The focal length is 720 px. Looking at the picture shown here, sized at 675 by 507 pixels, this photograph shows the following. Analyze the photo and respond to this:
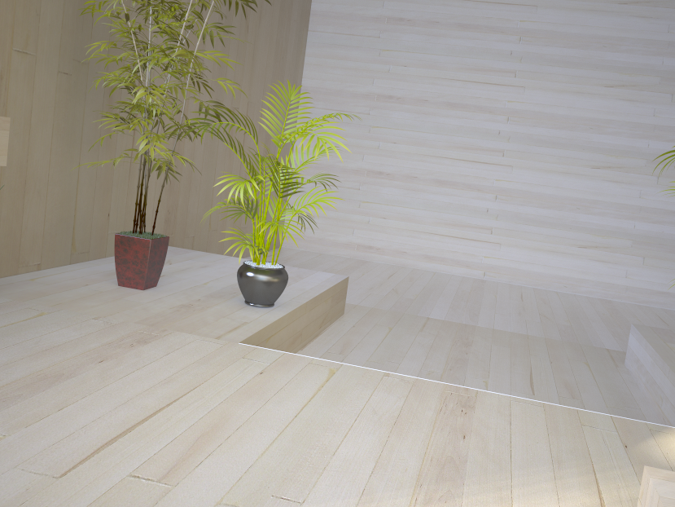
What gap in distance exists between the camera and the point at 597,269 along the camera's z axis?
23.6 ft

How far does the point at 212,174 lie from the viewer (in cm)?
578

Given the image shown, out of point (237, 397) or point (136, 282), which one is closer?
point (237, 397)

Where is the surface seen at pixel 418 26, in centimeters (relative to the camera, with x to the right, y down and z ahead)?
(84, -234, 737)

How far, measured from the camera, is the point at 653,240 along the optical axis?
7060 mm

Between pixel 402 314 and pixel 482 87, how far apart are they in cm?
315

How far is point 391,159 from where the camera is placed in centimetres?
757

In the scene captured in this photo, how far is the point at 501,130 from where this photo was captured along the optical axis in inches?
287

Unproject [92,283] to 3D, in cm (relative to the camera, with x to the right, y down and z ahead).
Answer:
(-124, 15, 366)

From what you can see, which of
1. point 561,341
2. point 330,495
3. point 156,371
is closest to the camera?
point 330,495

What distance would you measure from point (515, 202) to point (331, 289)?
350cm

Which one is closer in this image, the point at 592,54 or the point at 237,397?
the point at 237,397

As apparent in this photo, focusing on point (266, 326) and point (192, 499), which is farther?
point (266, 326)

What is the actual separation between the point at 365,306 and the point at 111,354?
2.92m

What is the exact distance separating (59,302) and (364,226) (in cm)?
480

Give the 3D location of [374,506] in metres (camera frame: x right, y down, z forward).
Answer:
(0.09, 0.59, 1.69)

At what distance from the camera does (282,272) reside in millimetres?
3578

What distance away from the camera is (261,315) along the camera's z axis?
3430 millimetres

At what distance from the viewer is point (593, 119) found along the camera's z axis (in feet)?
23.2

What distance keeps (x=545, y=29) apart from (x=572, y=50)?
0.34 metres

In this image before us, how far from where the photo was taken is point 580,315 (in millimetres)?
6081

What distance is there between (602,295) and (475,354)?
136 inches

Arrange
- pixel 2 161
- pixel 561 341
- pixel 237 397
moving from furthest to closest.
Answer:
pixel 561 341
pixel 2 161
pixel 237 397
